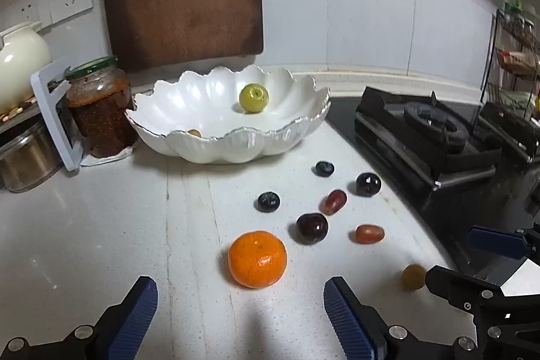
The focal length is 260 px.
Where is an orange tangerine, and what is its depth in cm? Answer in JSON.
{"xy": [257, 259], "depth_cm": 18.4}
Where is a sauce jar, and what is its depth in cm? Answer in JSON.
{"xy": [99, 108], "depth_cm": 30.1}
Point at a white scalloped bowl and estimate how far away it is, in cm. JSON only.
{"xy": [225, 142], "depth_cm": 25.0}
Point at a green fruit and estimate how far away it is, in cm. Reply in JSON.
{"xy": [253, 97], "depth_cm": 38.2}
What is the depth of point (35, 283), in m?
0.206
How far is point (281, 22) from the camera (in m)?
0.402
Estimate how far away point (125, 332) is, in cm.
7.8
